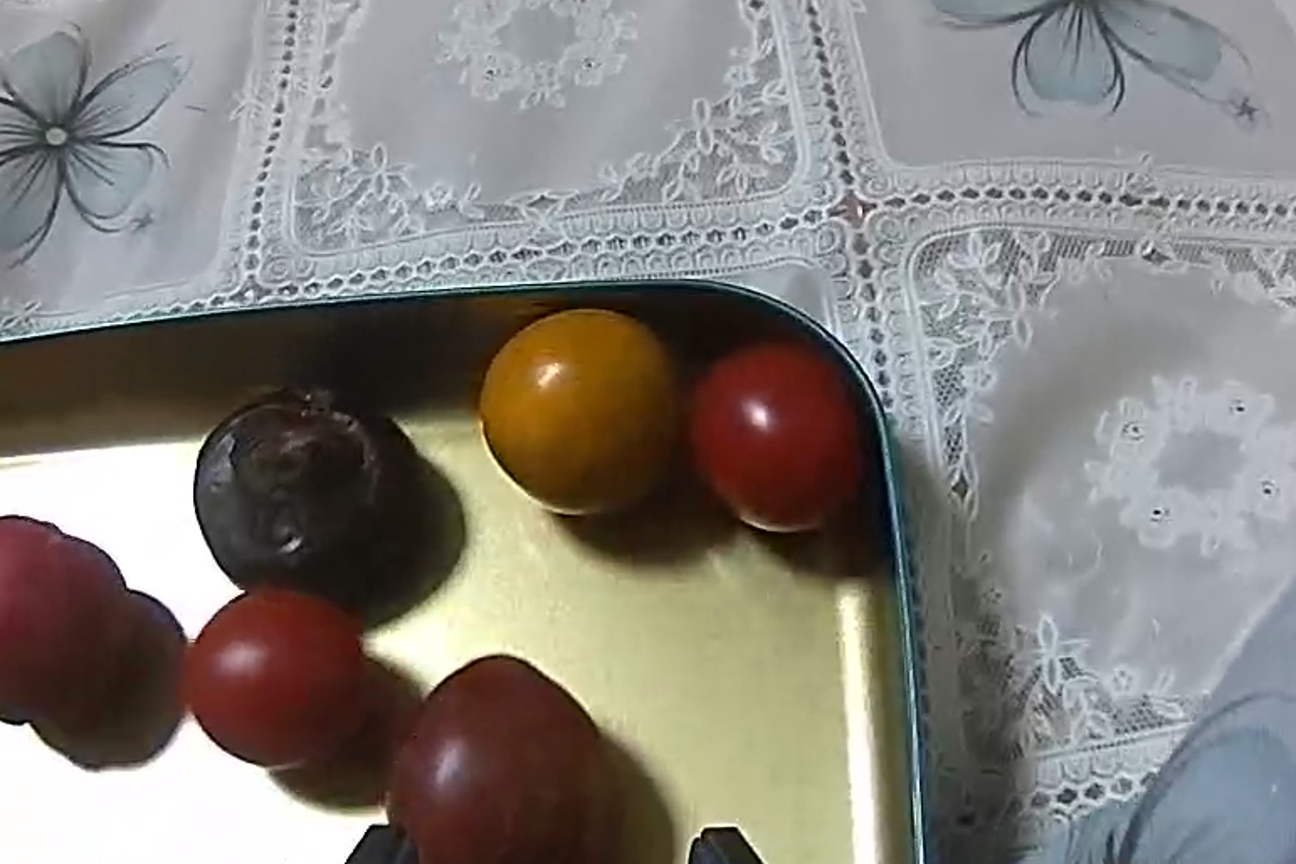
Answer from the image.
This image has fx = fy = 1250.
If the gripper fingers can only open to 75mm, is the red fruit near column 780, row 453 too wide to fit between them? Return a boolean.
False

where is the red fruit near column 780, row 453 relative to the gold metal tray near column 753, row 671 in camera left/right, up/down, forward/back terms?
Right by 3mm / up by 40mm / back by 10mm.

